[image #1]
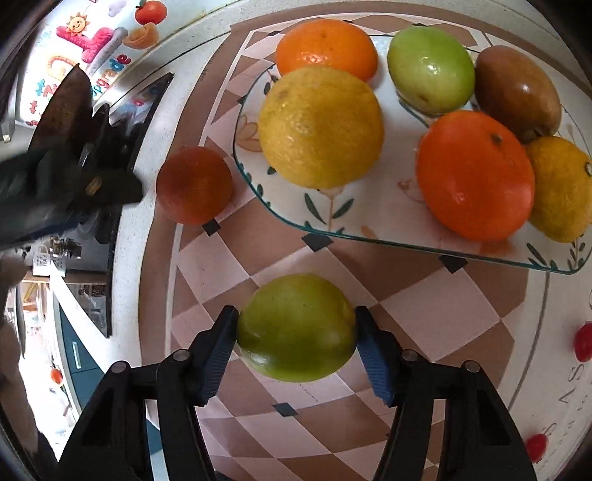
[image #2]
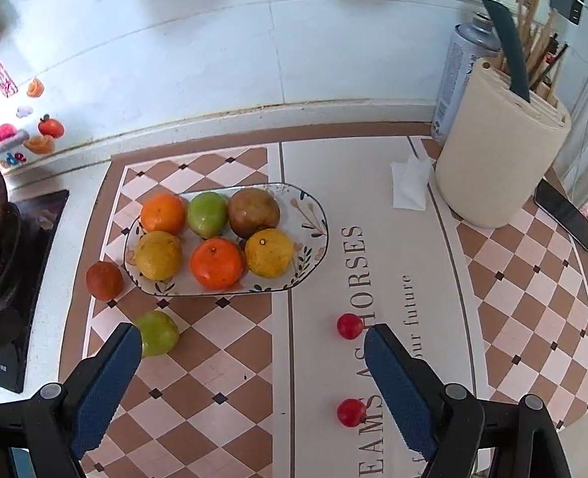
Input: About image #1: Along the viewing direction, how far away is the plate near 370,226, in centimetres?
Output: Roughly 10.5 centimeters.
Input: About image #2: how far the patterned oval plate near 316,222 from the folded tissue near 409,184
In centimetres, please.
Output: They're about 15.1 centimeters apart.
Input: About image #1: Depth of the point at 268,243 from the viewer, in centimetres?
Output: About 14.8 centimeters from the camera.
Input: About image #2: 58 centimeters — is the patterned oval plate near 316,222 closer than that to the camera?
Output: Yes
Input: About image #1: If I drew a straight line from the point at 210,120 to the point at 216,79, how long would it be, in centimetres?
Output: Approximately 6.4 centimeters.
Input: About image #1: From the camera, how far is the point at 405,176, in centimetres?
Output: 11.3 centimeters, roughly.
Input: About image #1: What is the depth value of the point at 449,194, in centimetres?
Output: Depth: 7.0 centimeters.
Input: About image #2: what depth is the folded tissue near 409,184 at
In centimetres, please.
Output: That's 42.1 centimeters.
